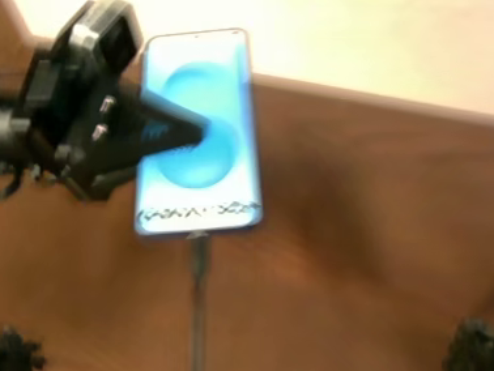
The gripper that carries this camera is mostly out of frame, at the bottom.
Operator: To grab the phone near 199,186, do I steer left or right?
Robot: I'm going with left.
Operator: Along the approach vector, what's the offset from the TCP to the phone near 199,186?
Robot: 0.160 metres from the fingertips.
